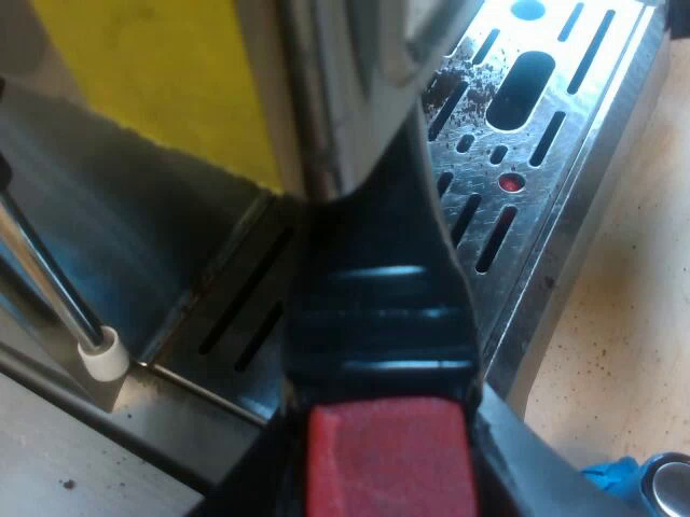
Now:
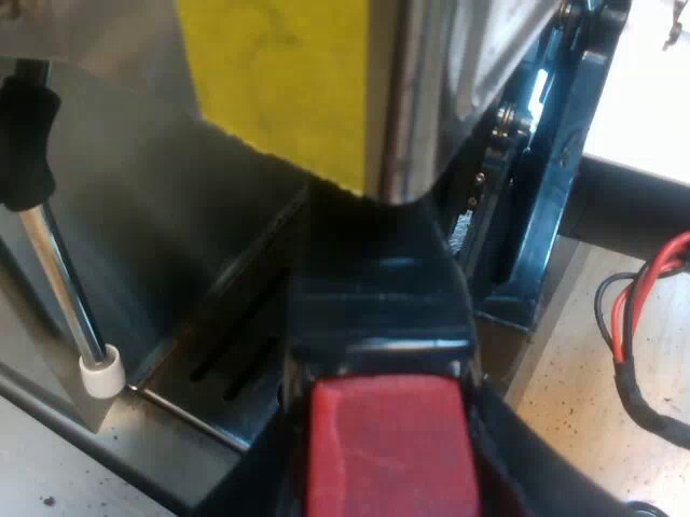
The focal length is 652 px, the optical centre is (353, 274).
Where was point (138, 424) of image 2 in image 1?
[151, 401]
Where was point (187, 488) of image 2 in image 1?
[206, 463]
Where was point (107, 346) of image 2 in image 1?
[104, 328]
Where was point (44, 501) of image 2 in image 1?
[64, 484]
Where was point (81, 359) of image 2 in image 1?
[78, 344]
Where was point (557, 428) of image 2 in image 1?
[589, 371]
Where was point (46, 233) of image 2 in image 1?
[11, 222]
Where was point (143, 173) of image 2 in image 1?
[118, 145]
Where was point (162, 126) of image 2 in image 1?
hidden
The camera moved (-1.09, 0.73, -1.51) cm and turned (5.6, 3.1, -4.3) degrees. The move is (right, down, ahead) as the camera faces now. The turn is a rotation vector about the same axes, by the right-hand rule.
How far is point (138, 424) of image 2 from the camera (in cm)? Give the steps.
Match in image 1: (151, 401)
Lens distortion: small
With the camera's turn undone = (151, 401) rotated by (-5.6, -3.1, 4.3) degrees = (94, 454)
Parallax in x = 94 - 138 = -44 px
Pixels from centre = 94 - 353 = -259 px
Depth = (focal length * move right - pixels from centre * move ahead) / parallax = (652 * (-1.09) - (-259) * (-1.51)) / (-44) = (-710.68 - 391.09) / (-44) = -1101.77 / (-44) = 25.0 cm
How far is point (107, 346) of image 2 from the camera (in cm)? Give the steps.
Match in image 1: (104, 328)
Lens distortion: small
With the camera's turn undone = (104, 328) rotated by (-5.6, -3.1, 4.3) degrees = (54, 374)
Parallax in x = 54 - 107 = -53 px
Pixels from centre = 54 - 353 = -299 px
Depth = (focal length * move right - pixels from centre * move ahead) / parallax = (652 * (-1.09) - (-299) * (-1.51)) / (-53) = (-710.68 - 451.49) / (-53) = -1162.17 / (-53) = 21.9 cm
